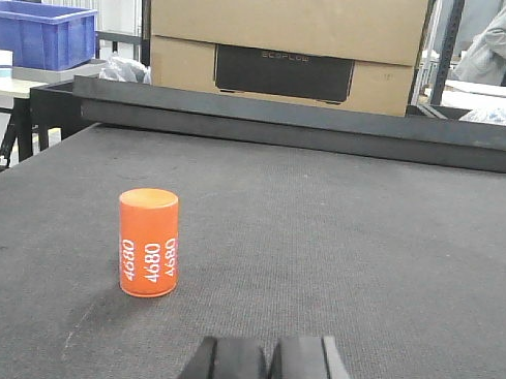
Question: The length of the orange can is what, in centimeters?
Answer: 8.9

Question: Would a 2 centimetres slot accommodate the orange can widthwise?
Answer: No.

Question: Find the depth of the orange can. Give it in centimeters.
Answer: 39.8

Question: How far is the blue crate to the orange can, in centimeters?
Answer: 138.3

